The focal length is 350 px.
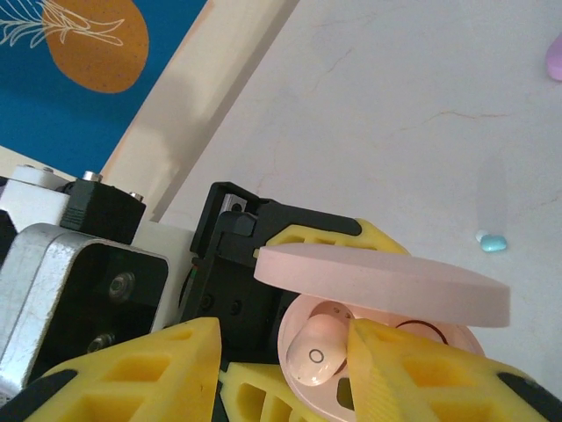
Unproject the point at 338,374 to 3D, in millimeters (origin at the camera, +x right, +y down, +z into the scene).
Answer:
(17, 46, 97)

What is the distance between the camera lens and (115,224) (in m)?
0.120

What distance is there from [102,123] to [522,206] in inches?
24.88

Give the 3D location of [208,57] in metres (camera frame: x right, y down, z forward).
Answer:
(-0.141, -0.305, 0.683)

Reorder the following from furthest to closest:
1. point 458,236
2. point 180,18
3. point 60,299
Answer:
1. point 180,18
2. point 458,236
3. point 60,299

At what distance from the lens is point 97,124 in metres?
0.602

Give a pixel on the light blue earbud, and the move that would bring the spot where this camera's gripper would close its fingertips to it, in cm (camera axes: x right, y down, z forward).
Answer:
[492,242], offset (20.3, -0.4, 23.5)

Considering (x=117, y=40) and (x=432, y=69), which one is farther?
(x=117, y=40)

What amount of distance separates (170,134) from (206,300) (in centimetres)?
61.4

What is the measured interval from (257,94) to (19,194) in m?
0.592

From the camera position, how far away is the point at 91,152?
0.613 metres

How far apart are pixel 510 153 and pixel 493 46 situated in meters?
0.149

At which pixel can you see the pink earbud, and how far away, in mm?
(314, 354), 95 mm

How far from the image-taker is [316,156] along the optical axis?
0.511 metres

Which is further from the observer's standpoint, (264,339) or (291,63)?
(291,63)

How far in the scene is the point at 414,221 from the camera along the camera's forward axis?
389 millimetres

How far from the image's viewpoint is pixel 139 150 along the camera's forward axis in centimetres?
66.6

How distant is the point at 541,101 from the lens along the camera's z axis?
356 mm

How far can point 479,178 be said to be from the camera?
36.5 centimetres
